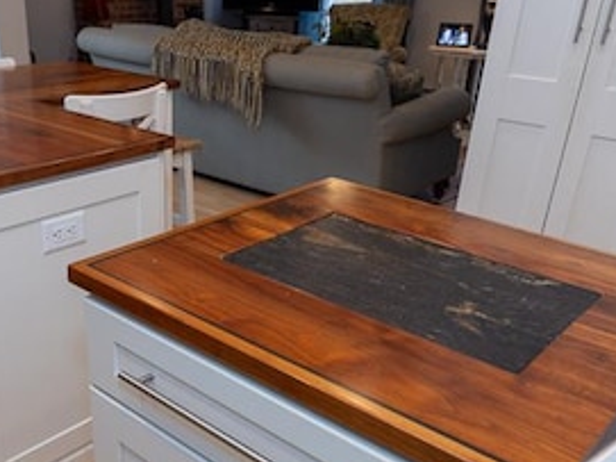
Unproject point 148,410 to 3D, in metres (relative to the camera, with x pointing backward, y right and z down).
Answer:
(-0.96, -0.24, 0.27)

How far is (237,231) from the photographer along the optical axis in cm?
116

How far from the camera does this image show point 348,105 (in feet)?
11.6

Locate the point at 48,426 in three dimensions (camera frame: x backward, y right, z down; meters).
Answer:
(-1.63, -0.67, 0.51)

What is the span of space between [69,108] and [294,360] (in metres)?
1.41

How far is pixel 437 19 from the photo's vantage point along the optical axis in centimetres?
761

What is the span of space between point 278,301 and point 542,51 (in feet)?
6.00

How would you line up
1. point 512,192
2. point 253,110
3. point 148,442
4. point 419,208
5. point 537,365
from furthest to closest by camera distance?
1. point 253,110
2. point 512,192
3. point 419,208
4. point 148,442
5. point 537,365

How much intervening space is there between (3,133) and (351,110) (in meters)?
2.17

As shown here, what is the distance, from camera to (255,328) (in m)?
0.85

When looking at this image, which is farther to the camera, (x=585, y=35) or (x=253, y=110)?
(x=253, y=110)

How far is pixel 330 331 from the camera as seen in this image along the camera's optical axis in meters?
0.86

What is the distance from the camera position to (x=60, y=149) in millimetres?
1518

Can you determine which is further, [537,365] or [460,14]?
[460,14]

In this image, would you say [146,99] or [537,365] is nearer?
[537,365]

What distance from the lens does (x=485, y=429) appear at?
2.28 ft

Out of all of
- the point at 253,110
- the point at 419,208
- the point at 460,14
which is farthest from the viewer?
the point at 460,14

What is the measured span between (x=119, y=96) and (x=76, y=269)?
1146 millimetres

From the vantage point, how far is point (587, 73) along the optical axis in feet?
7.82

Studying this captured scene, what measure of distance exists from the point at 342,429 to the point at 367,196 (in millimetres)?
710

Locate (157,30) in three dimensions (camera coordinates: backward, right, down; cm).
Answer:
(-443, -98, -125)

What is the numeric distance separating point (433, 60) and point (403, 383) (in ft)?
23.9

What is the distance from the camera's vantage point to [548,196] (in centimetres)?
254
